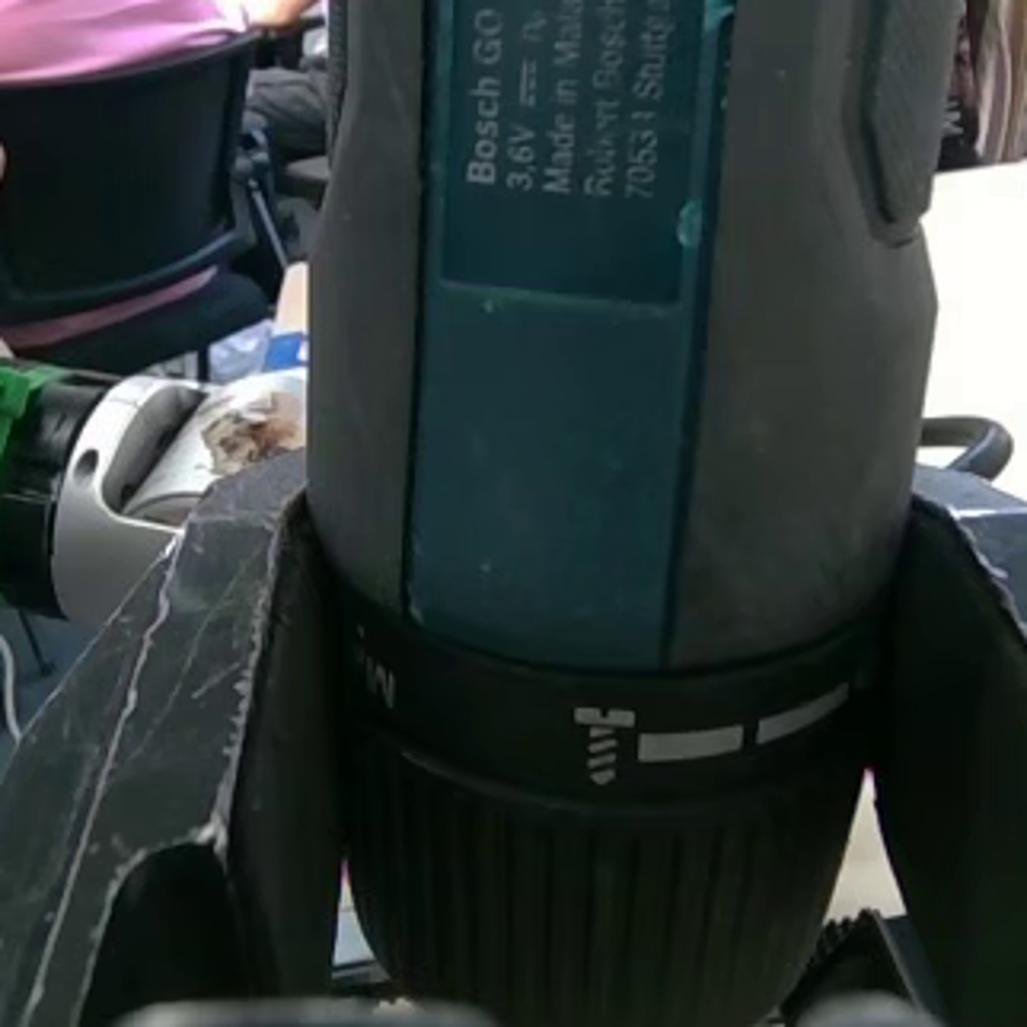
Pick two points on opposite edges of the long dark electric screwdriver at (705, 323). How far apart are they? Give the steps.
Physical span ≈ 3.5 cm
Endpoints: (315, 311), (930, 331)
Span in pixels = √((930 - 315)² + (331 - 311)²) = 615 px
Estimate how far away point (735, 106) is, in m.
0.062
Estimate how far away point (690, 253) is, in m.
0.063
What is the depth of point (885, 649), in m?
0.080
